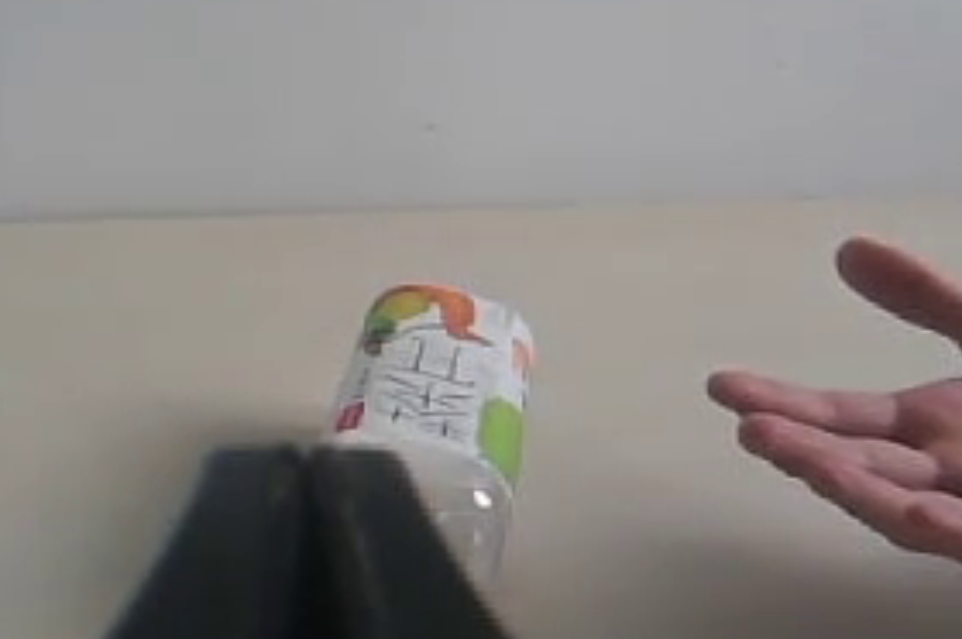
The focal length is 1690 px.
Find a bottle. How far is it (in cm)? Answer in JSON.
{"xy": [434, 393], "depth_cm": 51.6}
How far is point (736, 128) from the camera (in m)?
0.887
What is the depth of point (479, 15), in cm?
78.4
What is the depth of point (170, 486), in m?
0.553
